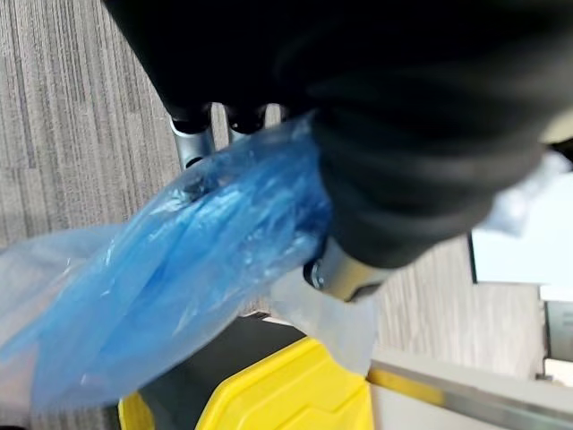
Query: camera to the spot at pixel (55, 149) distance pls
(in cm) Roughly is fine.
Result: Looks like 51 cm.
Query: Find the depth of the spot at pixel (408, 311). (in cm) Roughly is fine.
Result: It's about 130 cm away.
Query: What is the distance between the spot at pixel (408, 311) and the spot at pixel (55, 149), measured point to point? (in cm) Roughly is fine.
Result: Somewhere around 135 cm.
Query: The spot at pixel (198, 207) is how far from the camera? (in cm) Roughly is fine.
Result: I'd estimate 9 cm.
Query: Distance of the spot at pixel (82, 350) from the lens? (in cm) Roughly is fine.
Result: I'd estimate 10 cm.
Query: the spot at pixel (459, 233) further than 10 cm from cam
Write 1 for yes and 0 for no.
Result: 0
